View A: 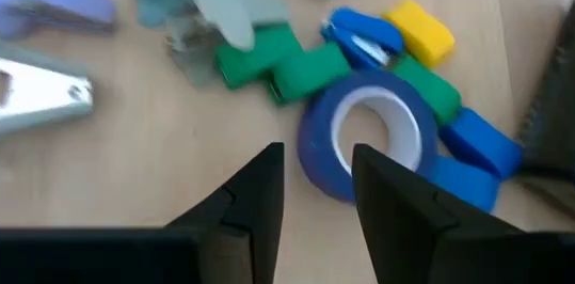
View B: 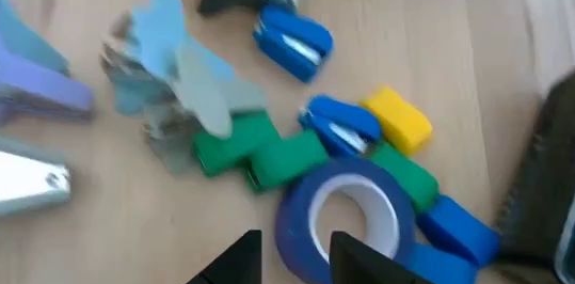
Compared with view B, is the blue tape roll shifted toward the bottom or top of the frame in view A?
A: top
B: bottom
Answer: A
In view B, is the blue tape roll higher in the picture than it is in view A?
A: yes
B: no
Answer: B
